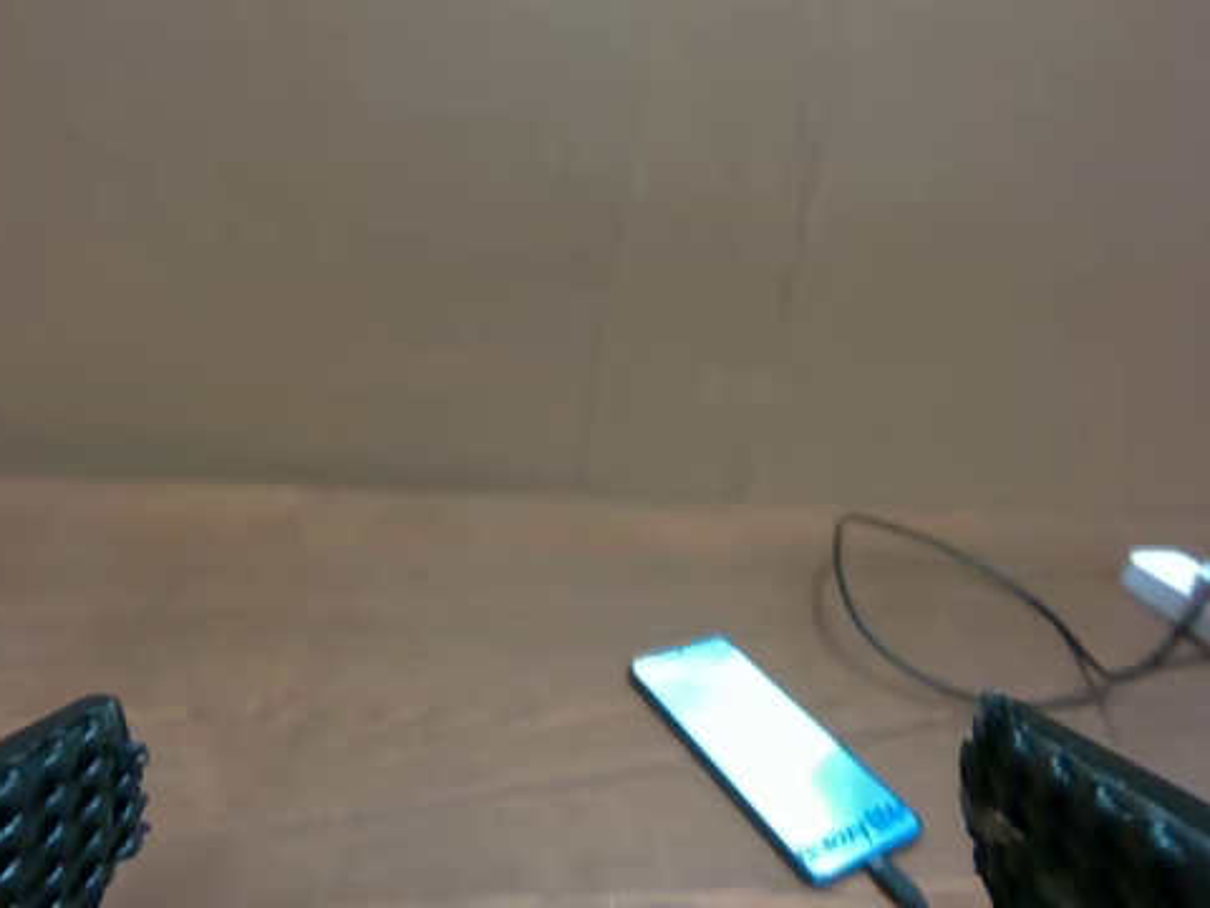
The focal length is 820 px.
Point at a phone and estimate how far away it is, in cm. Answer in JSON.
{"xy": [823, 808], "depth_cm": 39.9}
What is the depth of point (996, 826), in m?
0.081
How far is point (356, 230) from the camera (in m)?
0.595
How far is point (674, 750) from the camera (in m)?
0.436
